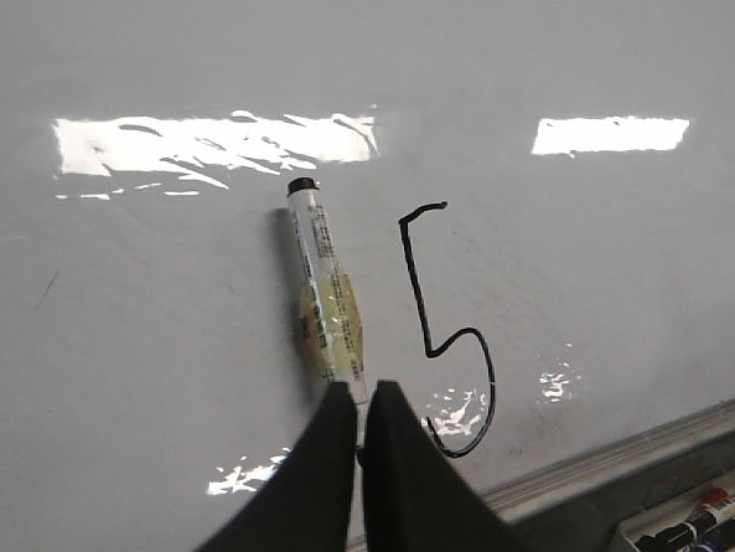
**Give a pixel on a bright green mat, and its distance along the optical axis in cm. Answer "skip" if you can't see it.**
skip

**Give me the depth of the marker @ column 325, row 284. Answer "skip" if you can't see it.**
26.4 cm

